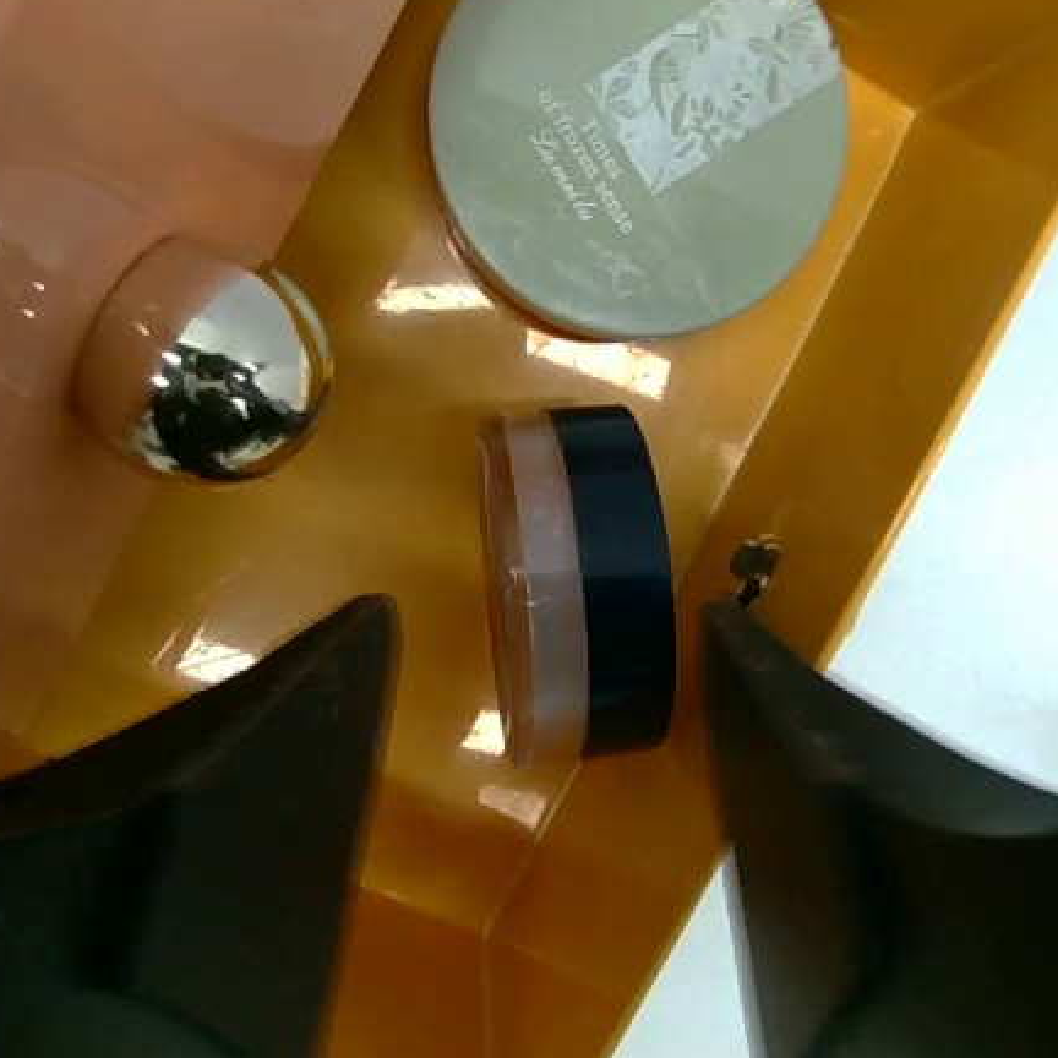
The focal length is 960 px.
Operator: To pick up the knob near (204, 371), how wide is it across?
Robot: 2.0 cm
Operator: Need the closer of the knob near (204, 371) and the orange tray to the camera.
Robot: The knob
